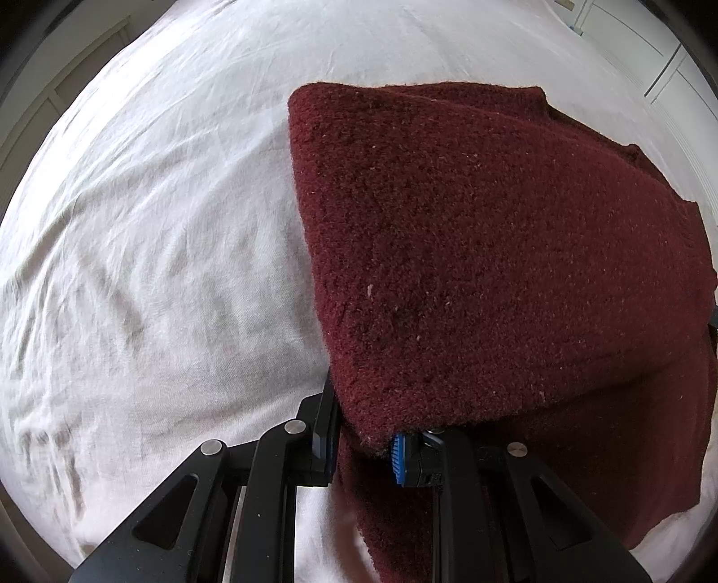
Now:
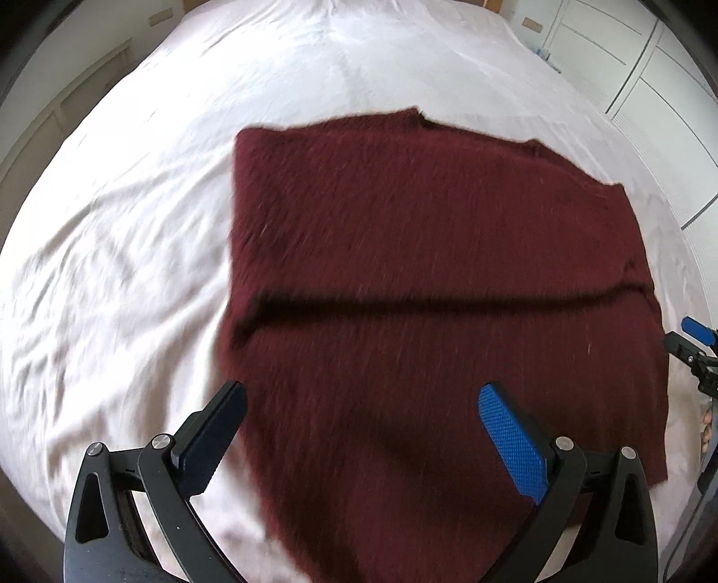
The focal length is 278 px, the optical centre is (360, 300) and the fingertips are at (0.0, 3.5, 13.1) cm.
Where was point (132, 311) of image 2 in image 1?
[160, 398]
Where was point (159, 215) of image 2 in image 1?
[174, 221]
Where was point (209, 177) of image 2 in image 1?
[257, 155]
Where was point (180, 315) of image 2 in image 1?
[248, 417]
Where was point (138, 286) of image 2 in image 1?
[157, 352]
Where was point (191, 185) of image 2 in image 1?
[226, 168]
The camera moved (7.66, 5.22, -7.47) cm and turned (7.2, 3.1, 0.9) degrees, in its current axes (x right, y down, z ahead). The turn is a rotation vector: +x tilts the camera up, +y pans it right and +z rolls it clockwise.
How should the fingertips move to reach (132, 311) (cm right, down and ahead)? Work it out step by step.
Same point in image 1: (160, 398)
Lens distortion: too large to triangulate
Estimated depth ≈ 16.5 cm
Right of the camera ≈ -18.1 cm
Down from the camera ≈ 0.9 cm
Offset = (right, down, depth) - fingertips = (-18.1, 0.9, 16.5) - (0.0, 3.5, 13.1) = (-18.1, -2.6, 3.4) cm
Between the fingers? no
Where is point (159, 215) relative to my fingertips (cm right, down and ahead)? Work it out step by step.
Same point in image 1: (174, 221)
Lens distortion: too large to triangulate
Estimated depth ≈ 20.0 cm
Right of the camera ≈ -18.8 cm
Down from the camera ≈ -8.0 cm
Offset = (right, down, depth) - fingertips = (-18.8, -8.0, 20.0) - (0.0, 3.5, 13.1) = (-18.8, -11.5, 6.9) cm
Between the fingers? no
